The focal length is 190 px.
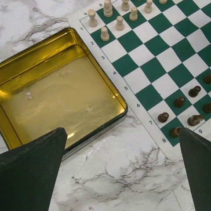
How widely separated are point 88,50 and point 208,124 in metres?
0.236

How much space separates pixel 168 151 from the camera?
0.303 m

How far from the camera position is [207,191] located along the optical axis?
0.089 metres

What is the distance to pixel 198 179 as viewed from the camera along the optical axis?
0.334ft

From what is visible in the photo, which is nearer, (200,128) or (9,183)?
(9,183)

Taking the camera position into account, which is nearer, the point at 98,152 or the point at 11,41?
the point at 98,152

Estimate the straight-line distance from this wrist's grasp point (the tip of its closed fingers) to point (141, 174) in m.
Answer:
0.181

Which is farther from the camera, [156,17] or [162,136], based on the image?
[156,17]

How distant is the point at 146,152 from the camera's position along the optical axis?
30.7 cm

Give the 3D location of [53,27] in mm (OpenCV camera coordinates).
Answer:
(-97, -150, 383)

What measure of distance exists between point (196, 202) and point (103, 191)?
215 mm

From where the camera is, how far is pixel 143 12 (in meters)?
0.377

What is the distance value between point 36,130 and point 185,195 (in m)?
0.263

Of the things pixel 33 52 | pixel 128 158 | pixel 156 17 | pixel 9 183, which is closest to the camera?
pixel 9 183

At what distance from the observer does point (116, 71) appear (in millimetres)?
347

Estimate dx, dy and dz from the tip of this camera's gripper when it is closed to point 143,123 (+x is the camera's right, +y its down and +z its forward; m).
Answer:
(0.053, 0.010, 0.170)

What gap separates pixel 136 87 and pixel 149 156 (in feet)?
0.397

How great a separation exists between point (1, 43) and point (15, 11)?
0.240 feet

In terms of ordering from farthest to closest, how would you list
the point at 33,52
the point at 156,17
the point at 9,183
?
1. the point at 156,17
2. the point at 33,52
3. the point at 9,183

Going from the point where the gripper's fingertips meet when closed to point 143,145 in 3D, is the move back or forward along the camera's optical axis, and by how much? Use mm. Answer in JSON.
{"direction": "forward", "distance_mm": 162}

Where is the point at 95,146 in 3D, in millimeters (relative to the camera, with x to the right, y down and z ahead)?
(-16, 67, 316)

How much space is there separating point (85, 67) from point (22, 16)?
0.169 meters

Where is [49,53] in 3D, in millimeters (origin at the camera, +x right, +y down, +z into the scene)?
(-96, -90, 350)

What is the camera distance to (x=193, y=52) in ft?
1.134

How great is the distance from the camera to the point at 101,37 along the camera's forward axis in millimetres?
360

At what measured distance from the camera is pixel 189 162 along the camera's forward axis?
0.384 ft

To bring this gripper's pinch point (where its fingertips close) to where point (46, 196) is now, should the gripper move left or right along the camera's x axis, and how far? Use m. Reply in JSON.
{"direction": "left", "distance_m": 0.048}
